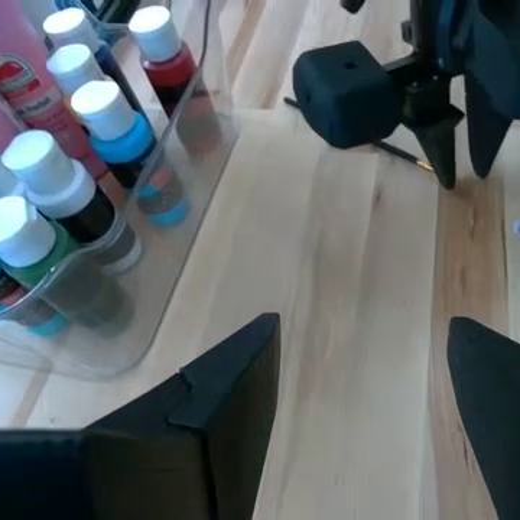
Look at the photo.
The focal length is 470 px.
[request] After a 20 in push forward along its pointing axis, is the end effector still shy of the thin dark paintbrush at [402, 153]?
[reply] No
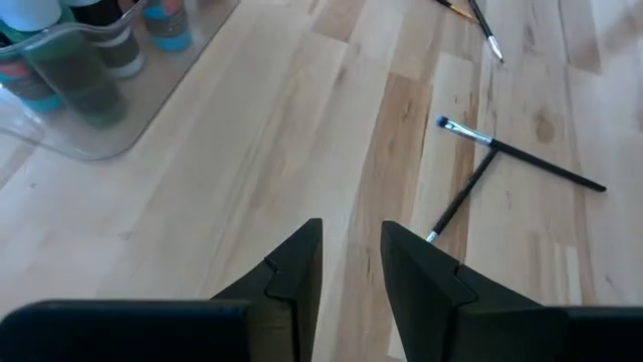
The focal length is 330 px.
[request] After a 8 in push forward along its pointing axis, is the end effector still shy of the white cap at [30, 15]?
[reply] No
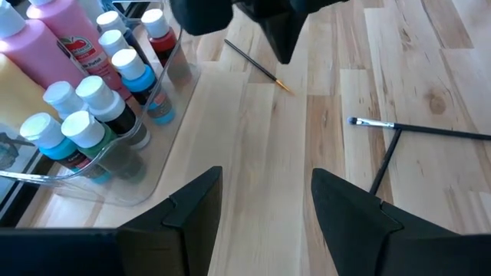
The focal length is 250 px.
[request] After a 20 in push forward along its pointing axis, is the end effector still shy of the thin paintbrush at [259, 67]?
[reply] No
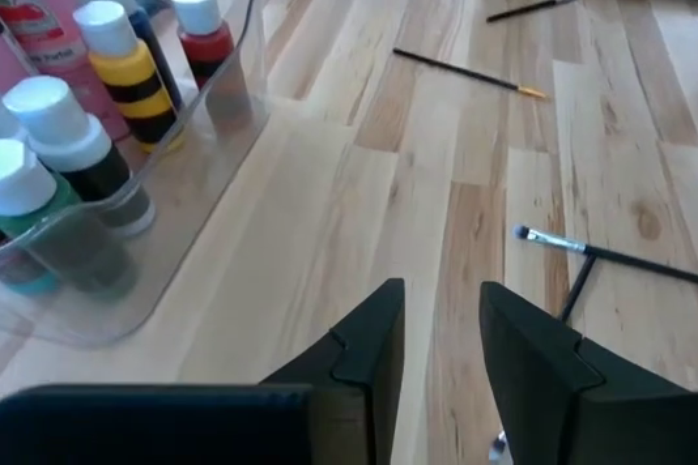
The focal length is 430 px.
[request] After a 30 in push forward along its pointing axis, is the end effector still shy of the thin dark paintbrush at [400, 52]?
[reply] No
